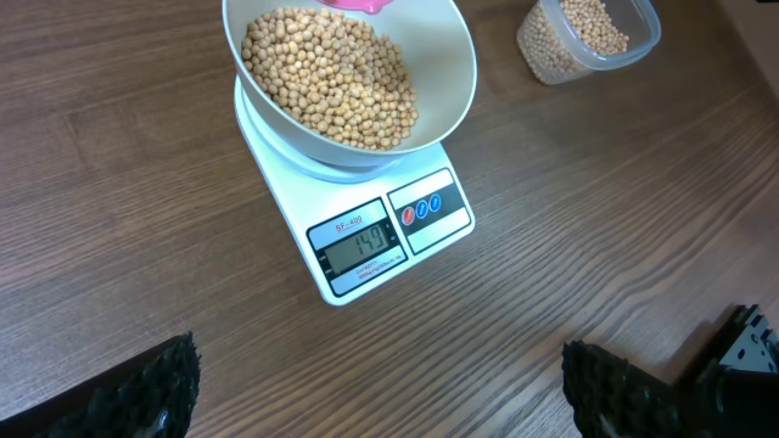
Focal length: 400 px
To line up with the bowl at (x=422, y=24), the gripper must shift right.
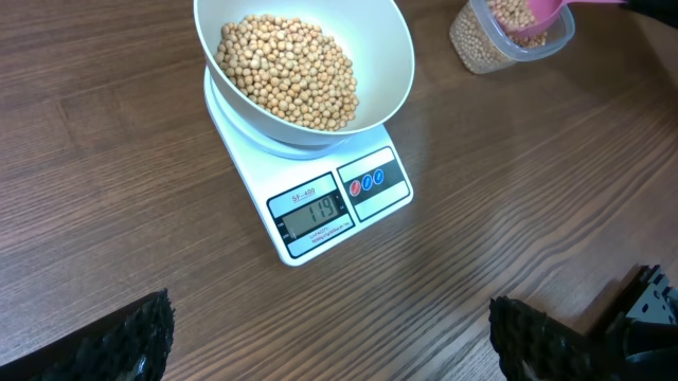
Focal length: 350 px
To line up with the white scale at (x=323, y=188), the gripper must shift left.
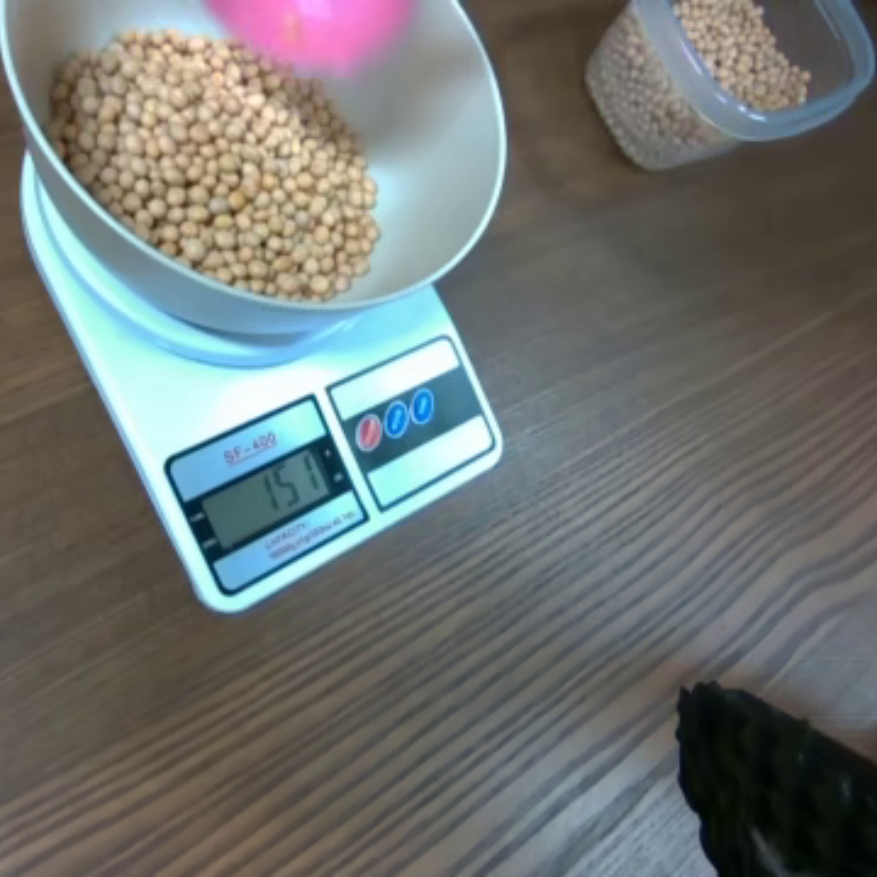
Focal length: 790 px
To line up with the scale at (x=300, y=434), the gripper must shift left.
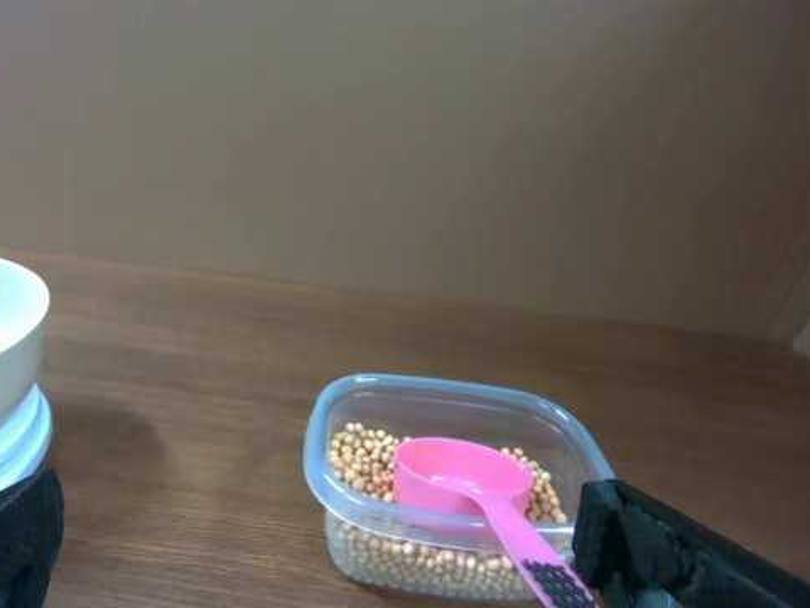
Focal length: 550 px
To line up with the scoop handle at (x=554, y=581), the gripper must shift right.
